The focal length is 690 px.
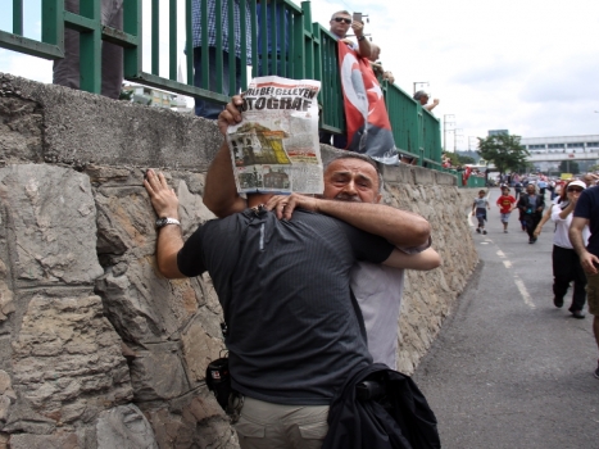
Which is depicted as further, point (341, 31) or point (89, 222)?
point (341, 31)

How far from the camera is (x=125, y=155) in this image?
271 centimetres

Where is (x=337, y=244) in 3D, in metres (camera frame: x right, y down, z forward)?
(0.12, 0.06, 2.25)

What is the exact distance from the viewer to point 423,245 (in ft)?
7.99

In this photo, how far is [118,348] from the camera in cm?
255

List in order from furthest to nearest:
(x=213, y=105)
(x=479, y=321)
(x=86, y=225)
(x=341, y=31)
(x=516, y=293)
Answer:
(x=516, y=293), (x=479, y=321), (x=341, y=31), (x=213, y=105), (x=86, y=225)

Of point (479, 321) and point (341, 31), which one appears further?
point (479, 321)

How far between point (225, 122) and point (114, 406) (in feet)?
3.76

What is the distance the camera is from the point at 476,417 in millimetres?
4913

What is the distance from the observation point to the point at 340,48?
20.2 ft

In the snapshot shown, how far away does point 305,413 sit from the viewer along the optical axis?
2106mm

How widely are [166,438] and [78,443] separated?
17.6 inches

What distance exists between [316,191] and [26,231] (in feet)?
3.52

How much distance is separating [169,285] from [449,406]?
2991 mm

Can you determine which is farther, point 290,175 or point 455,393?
point 455,393

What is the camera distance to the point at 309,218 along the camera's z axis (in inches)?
89.1

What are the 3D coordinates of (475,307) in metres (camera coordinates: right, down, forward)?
(2.23, 1.05, 8.95)

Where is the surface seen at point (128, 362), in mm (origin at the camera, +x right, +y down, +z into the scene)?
(-659, 533, 2638)

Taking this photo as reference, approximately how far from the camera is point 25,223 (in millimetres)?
2228

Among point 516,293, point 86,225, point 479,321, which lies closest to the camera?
point 86,225

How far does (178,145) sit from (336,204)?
104 cm

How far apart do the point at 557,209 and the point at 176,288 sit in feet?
25.0

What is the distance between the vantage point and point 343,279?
2.23m
